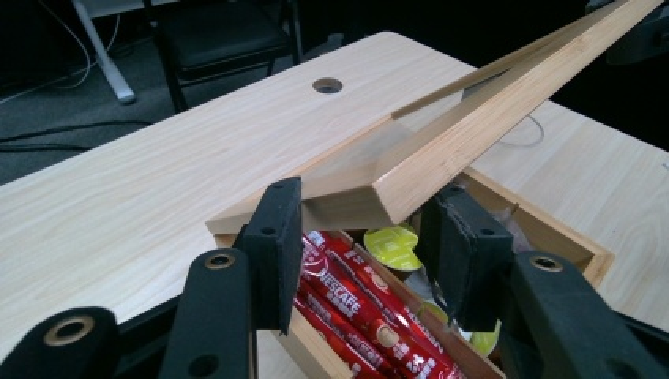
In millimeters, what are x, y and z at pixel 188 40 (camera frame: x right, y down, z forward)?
(-474, -485, 1105)

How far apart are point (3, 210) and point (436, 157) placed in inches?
19.06

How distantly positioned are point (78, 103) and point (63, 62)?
19.1 cm

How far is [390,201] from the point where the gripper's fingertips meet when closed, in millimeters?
37

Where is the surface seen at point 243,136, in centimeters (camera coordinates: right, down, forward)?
(-12.5, -7.3, 47.1)

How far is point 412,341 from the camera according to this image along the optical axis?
0.219m

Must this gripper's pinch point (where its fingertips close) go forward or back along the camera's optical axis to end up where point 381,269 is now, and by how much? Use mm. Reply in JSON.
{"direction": "forward", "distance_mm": 143}

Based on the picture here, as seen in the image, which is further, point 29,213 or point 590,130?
point 590,130

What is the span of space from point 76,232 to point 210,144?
0.180 metres

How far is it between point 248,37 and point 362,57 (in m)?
0.642

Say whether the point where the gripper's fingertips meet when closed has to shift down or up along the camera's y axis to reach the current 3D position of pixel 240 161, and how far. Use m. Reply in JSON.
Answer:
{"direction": "up", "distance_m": 0.043}

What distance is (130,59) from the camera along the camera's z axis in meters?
1.852

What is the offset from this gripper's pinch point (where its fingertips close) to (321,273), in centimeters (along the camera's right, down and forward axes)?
(-1.9, 5.3, 13.3)

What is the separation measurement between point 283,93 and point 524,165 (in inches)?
14.39

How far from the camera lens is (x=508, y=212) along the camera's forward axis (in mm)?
308

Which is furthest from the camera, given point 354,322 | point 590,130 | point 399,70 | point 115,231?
point 399,70

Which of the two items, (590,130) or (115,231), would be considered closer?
(115,231)

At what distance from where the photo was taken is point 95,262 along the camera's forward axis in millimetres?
334

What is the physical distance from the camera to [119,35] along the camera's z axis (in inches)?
73.74

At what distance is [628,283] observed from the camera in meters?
0.338

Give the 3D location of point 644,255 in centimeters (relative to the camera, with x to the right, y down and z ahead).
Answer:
(32.9, 6.9, 36.1)

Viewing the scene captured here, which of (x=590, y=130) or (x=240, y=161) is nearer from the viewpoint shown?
(x=240, y=161)

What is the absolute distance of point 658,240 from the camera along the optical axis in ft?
1.228

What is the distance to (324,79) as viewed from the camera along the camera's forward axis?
580mm

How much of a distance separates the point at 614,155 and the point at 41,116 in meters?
1.985

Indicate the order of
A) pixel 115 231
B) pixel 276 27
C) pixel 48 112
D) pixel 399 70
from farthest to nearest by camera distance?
pixel 48 112 > pixel 276 27 > pixel 399 70 > pixel 115 231

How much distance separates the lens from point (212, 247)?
0.351m
